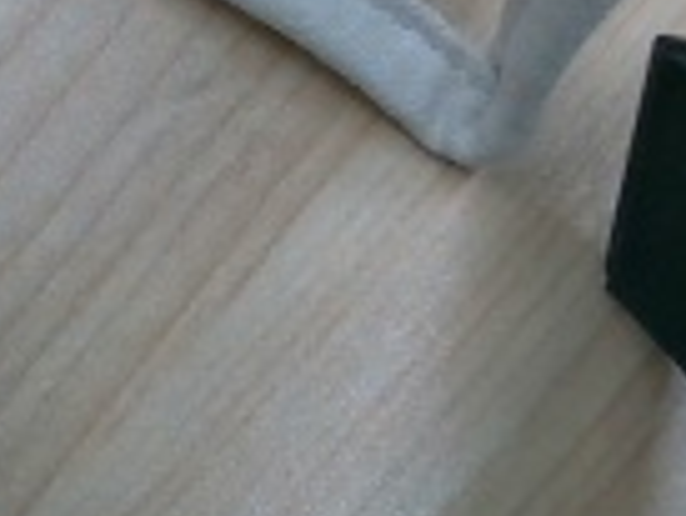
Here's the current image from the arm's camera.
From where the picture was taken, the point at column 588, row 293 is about 10.8 centimetres away.
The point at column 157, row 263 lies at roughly 10.0 centimetres from the camera.
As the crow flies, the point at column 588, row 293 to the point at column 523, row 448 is 1.6 centimetres.
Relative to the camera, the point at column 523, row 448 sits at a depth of 10.2 centimetres.
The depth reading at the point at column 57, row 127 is 10.1 centimetres.
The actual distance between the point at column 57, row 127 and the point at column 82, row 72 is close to 0.6 centimetres.
